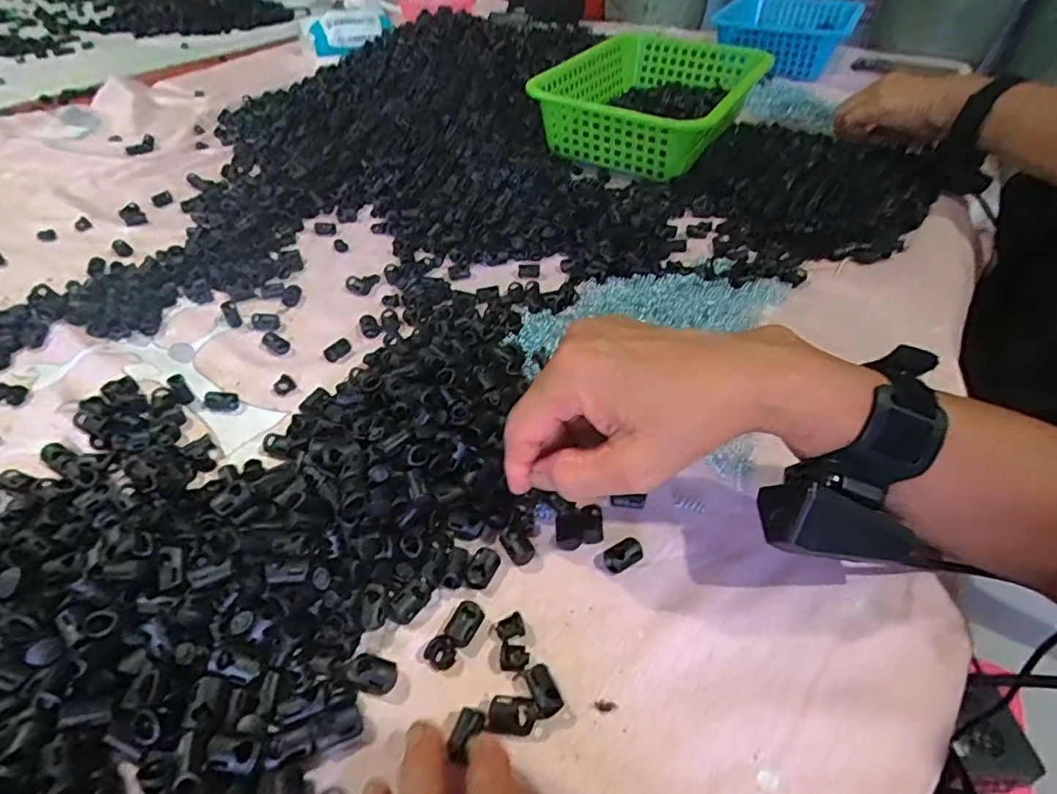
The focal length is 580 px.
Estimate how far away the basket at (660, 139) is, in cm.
73.1
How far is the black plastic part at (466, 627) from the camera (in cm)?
28.3
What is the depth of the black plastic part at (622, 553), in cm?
31.1
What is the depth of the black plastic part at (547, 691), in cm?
26.0
